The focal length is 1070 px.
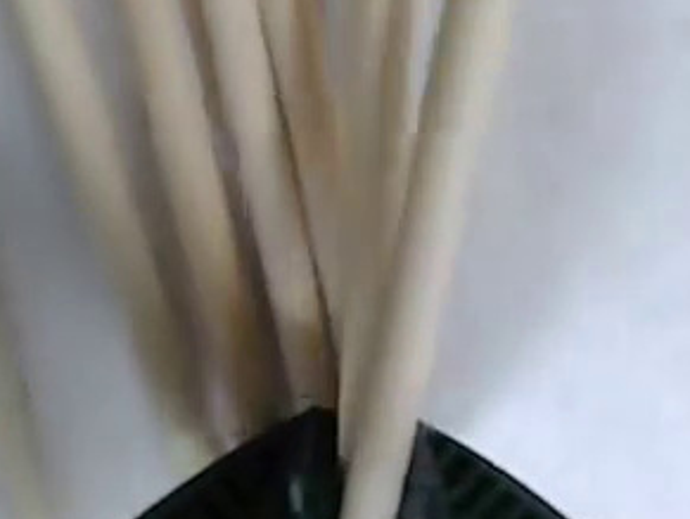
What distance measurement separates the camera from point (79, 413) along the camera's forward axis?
0.416ft

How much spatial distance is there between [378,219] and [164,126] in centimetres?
2.4

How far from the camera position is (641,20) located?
106mm

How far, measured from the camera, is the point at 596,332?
11.9 centimetres

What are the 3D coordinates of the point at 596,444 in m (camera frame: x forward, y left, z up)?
(0.124, -0.030, -0.022)

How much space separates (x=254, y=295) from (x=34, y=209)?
0.025m

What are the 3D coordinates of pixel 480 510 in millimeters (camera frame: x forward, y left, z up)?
(111, -14, -26)

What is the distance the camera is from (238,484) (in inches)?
4.52

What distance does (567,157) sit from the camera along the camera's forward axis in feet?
0.365

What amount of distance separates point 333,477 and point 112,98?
4.8 centimetres

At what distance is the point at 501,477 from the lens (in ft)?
0.378

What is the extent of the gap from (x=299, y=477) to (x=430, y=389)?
0.058 feet

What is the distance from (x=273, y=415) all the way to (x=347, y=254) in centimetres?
2.3

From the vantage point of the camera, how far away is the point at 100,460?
0.423 ft

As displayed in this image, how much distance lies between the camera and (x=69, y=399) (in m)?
0.126

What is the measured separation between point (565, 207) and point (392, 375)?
0.026 meters

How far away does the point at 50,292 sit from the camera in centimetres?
12.1

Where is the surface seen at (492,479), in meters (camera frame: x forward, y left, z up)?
(0.115, -0.016, -0.024)
